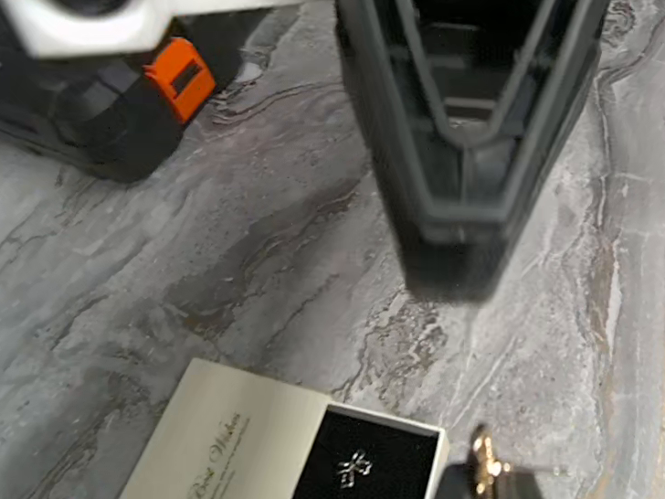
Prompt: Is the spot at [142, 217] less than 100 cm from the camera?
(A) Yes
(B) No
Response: A

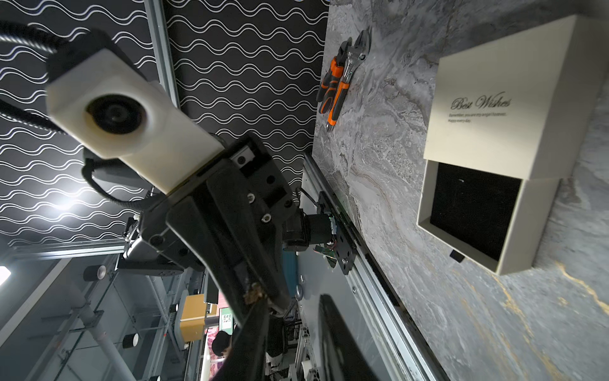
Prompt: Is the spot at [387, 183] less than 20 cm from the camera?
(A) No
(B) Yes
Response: A

